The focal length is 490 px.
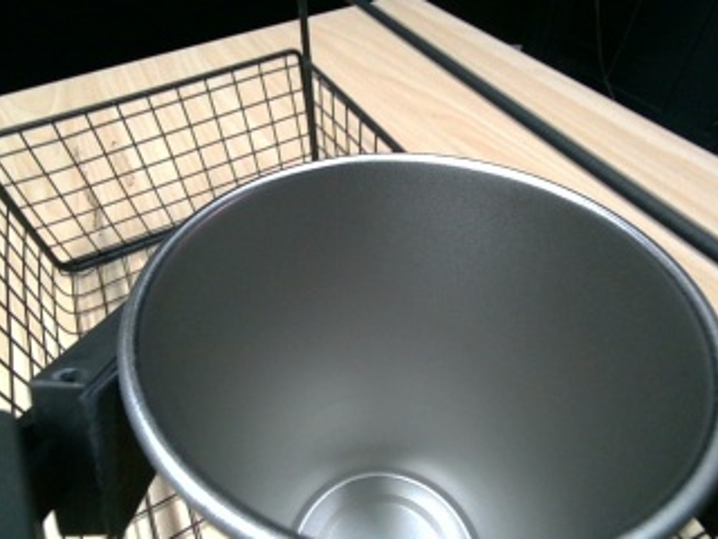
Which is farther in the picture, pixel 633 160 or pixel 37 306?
pixel 633 160

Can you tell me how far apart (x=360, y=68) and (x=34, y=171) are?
9.53 inches

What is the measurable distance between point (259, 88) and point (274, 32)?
10.4 centimetres

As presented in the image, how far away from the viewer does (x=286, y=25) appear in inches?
17.60

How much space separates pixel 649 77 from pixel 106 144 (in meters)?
1.458

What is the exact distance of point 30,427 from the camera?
0.200 feet

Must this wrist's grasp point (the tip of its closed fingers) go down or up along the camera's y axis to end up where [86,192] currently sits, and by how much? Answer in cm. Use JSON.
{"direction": "up", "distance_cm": 5.3}

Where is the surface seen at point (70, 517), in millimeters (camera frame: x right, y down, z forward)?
(-40, 34, 66)

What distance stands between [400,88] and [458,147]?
0.082m

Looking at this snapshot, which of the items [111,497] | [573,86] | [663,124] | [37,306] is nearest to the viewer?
[111,497]

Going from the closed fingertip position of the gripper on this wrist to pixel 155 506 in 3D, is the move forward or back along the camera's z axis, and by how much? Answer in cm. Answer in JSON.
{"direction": "forward", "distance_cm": 5.5}

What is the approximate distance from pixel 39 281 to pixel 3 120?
0.202 meters

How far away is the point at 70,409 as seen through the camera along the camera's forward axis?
0.196ft

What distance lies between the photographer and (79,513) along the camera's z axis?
6.6 cm

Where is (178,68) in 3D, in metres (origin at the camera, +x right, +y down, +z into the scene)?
(-0.149, -0.165, 0.396)

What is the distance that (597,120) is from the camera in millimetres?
324

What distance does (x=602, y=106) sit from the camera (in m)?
0.335

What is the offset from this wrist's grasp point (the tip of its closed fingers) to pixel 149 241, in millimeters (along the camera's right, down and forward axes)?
(-117, -21, 143)

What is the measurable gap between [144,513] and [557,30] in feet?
4.942

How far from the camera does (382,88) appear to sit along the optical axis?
1.183 ft

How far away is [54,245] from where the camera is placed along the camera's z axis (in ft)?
0.836

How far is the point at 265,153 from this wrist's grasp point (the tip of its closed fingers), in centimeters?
22.3

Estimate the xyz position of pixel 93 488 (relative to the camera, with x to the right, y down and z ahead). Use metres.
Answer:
(-0.036, 0.029, 0.064)

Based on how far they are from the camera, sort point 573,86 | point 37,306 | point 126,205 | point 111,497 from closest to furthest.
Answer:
point 111,497, point 37,306, point 126,205, point 573,86

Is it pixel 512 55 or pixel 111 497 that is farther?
pixel 512 55

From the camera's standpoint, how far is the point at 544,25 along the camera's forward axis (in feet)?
4.297

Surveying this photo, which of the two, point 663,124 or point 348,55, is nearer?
point 348,55
